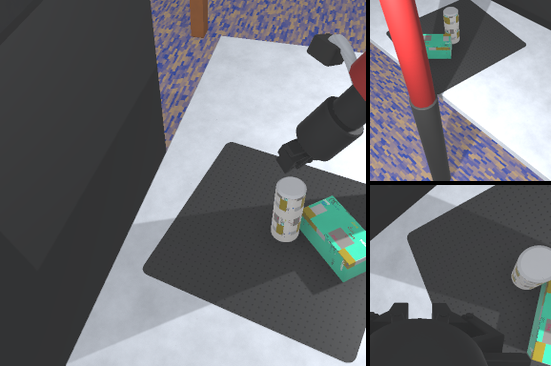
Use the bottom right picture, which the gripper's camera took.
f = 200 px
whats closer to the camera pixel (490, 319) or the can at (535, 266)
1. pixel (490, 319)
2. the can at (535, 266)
2. the can at (535, 266)
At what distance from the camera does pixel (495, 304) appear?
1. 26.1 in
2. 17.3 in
2. 17.3 in
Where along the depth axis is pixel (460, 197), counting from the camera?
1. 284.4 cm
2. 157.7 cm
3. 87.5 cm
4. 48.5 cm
4. 48.5 cm
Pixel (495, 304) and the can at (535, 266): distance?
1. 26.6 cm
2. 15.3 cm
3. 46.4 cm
2. 15.3 cm
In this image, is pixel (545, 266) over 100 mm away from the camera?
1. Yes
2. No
1. Yes
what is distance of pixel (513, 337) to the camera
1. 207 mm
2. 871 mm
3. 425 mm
3. 425 mm
